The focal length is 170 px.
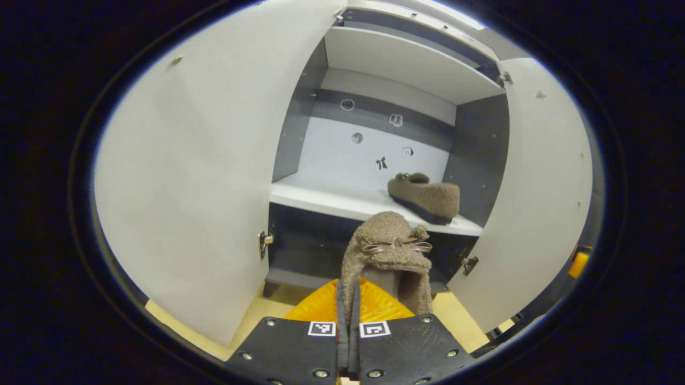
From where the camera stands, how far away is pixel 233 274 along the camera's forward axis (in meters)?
0.170

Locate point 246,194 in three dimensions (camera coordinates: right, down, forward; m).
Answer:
(-0.122, -0.001, 0.192)

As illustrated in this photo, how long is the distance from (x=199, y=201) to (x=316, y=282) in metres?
0.298

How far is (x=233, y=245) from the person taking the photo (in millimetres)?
173

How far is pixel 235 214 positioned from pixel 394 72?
2.115 ft

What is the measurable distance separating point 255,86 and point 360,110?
1.500ft

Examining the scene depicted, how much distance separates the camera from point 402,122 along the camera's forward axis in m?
0.531

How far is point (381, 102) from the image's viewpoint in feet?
1.659

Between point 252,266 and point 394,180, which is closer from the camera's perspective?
point 252,266

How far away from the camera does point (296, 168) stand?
535 mm

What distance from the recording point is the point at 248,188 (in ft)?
0.638

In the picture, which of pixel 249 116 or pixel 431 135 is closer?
pixel 249 116

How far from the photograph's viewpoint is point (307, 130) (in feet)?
1.725

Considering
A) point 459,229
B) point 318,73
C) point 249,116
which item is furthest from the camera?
point 318,73

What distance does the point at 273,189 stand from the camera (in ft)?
0.971

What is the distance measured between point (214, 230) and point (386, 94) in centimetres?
64.1

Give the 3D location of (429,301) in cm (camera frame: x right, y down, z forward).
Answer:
(8.1, 11.4, 11.6)

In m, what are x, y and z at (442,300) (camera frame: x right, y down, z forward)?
(0.351, 0.421, 0.419)

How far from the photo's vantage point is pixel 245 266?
207 millimetres

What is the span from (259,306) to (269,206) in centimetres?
29.6

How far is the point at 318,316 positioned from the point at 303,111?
467 millimetres

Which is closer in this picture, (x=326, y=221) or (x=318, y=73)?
(x=318, y=73)

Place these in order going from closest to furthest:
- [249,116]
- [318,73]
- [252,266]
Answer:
1. [249,116]
2. [252,266]
3. [318,73]
